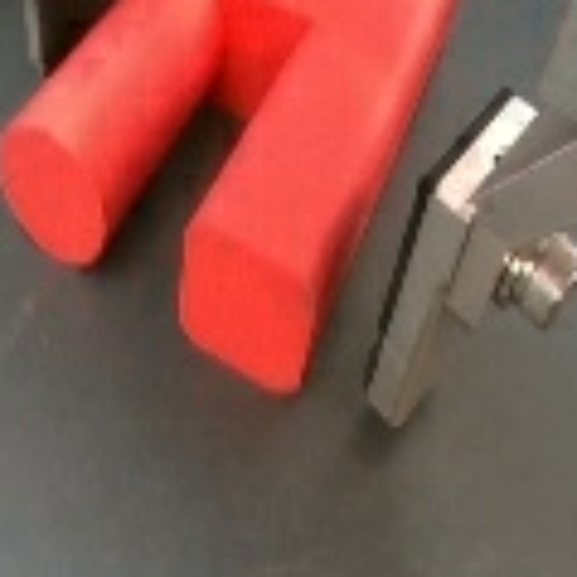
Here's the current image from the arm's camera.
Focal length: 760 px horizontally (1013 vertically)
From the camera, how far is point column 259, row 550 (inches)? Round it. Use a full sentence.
Relative to the camera, point column 259, row 550 sits at a depth of 5in.
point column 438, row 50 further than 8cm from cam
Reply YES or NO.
YES
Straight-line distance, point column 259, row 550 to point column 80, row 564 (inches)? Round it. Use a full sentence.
From point column 259, row 550 to point column 80, row 564 it is 1in.
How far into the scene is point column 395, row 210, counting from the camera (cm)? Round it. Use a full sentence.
The range from the camera to point column 395, row 210 is 17cm.
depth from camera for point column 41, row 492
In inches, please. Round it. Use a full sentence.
From the viewpoint of this photo, point column 41, row 492 is 5in away.
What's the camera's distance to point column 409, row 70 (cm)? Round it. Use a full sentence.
Point column 409, row 70 has a depth from the camera of 15cm.
